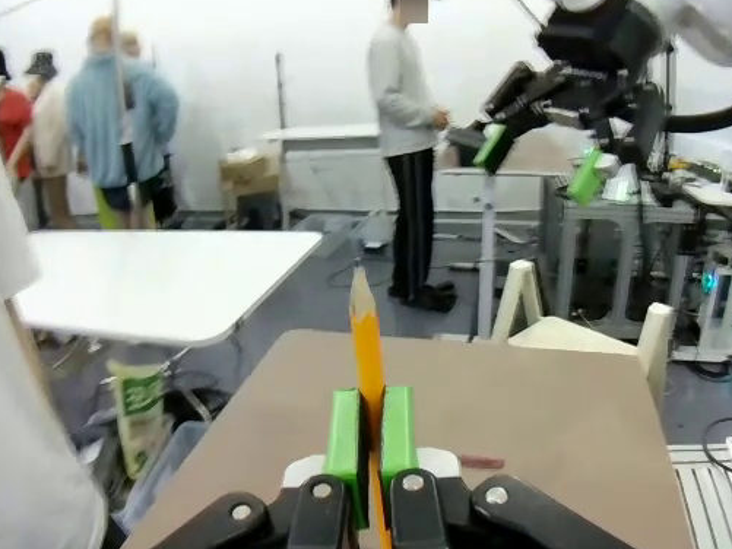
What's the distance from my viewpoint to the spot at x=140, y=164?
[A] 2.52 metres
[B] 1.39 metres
[A] 2.52 metres

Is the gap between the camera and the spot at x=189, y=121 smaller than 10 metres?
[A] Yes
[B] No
[A] Yes

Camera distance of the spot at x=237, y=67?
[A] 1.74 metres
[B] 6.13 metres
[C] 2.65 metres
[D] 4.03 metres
[D] 4.03 metres

